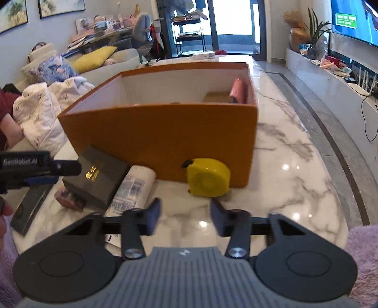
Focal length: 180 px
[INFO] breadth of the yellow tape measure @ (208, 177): 5.2 cm
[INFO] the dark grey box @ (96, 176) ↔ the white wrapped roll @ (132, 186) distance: 5.5 cm
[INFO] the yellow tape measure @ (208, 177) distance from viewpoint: 19.8 cm
